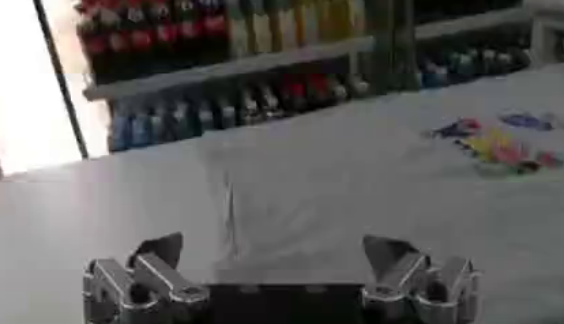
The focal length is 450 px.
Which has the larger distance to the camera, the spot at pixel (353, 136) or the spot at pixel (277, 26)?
The spot at pixel (277, 26) sits farther back.
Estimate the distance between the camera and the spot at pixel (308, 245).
375 millimetres.
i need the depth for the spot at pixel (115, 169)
The spot at pixel (115, 169) sits about 563 millimetres away.
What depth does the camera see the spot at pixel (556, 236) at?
About 352 millimetres.
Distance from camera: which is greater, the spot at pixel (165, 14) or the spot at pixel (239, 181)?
The spot at pixel (165, 14) sits farther back.
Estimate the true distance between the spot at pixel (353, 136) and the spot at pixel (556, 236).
It's about 254 millimetres.
